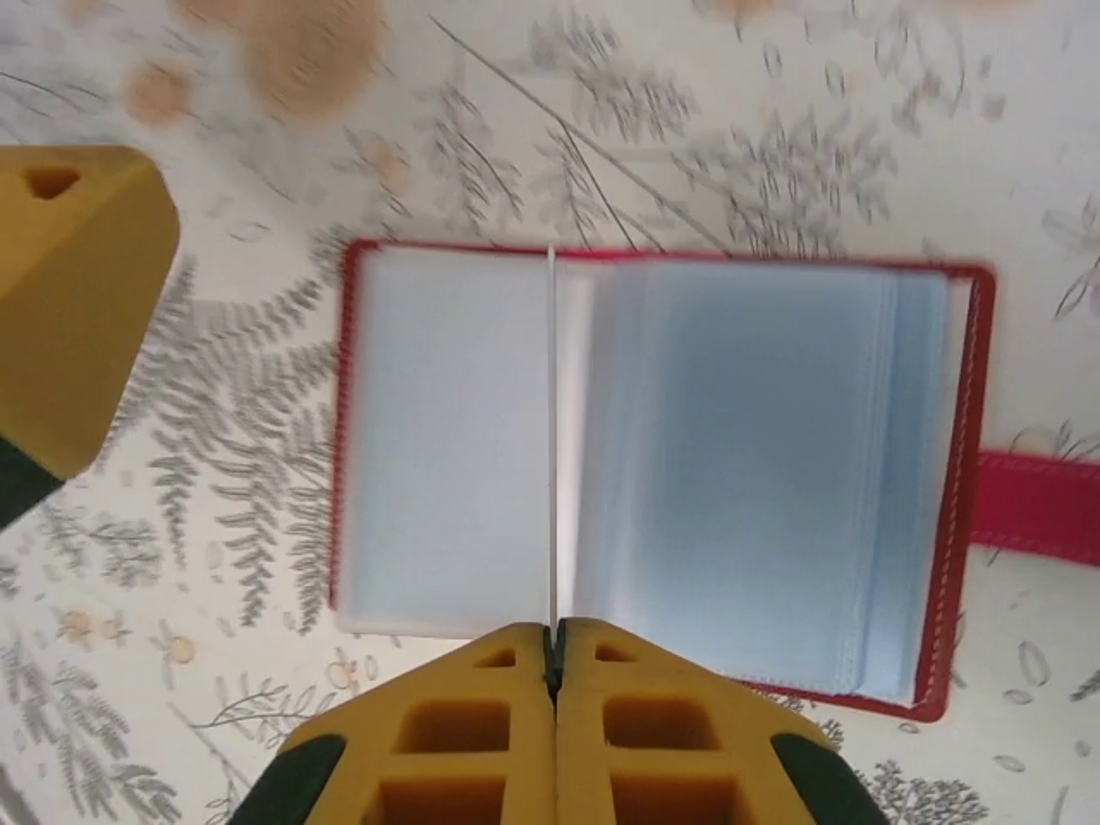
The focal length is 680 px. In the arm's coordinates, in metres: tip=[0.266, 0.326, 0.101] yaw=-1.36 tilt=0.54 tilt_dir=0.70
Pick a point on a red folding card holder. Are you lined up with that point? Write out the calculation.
Red folding card holder: pixel (757, 464)
Where the gripper would land: (638, 555)
Gap right in the picture ~ 0.028 m
Gap up in the picture ~ 0.023 m
Picture right, in the arm's axes = (cos(yaw), sin(yaw)) = (cos(-1.36), sin(-1.36)) = (0.209, -0.978)
Picture up, in the arm's axes = (-sin(yaw), cos(yaw)) = (0.978, 0.209)
Move = gap right * picture right + gap up * picture up = 0.028 * (0.209, -0.978) + 0.023 * (0.978, 0.209) = (0.028, -0.023) m
Target = tip + move = (0.266, 0.326) + (0.028, -0.023) = (0.294, 0.303) m
Distance to move = sqrt(0.028**2 + (-0.023)**2) = 0.036 m
Lined up (within 0.02 m)? 0.036 >= 0.02, so no
